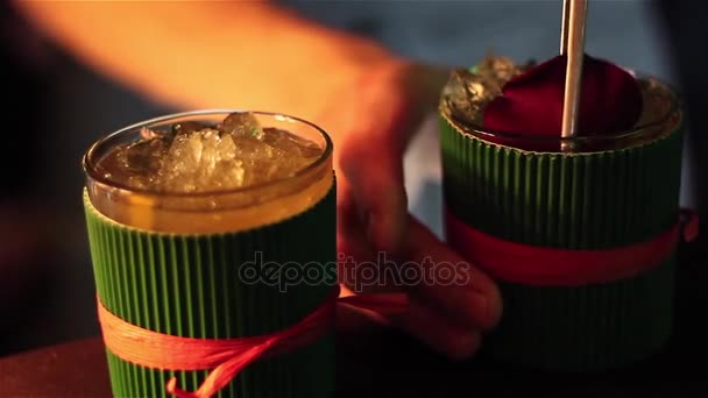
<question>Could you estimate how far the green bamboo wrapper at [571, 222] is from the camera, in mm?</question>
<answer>490</answer>
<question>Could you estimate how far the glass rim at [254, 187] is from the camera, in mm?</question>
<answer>433</answer>
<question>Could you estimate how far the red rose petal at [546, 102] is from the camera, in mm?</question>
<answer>489</answer>
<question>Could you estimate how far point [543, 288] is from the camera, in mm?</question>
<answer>504</answer>
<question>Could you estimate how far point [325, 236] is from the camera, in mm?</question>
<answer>461</answer>
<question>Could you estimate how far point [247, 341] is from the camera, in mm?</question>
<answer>449</answer>
